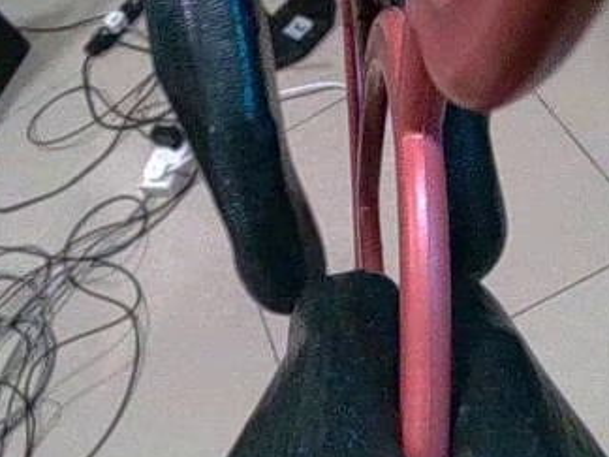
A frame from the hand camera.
What's the depth of pixel <115, 228> in this frame?
=> Pixel <115, 228> has a depth from the camera of 1.32m.
Let me know how far beyond pixel <446, 410> pixel <68, 271> sits along the viewing direction.
=> The distance from the camera to pixel <68, 271> exceeds that to pixel <446, 410> by 1.24m.
Could you tell me how far apart pixel <446, 410> and pixel <500, 49> really are?
=> The 3D distance between pixel <446, 410> and pixel <500, 49> comes to 0.03m.
Need depth of pixel <19, 266> from the camera.
=> The depth of pixel <19, 266> is 1.37m.
Pixel <170, 232> and pixel <500, 49>: which is further from the camera?
=> From the camera's viewpoint, the farther of pixel <170, 232> and pixel <500, 49> is pixel <170, 232>.
Compute the norm of the vector from pixel <68, 271> to pixel <76, 418>.
=> The segment joining pixel <68, 271> and pixel <76, 418> has a length of 0.27m.
Where along the depth axis is pixel <76, 418>, counting from the camera?
=> Pixel <76, 418> is at a depth of 1.15m.
how far is it pixel <19, 266> to pixel <170, 232>
=> In the real scene, pixel <19, 266> and pixel <170, 232> are separated by 0.31m, point to point.
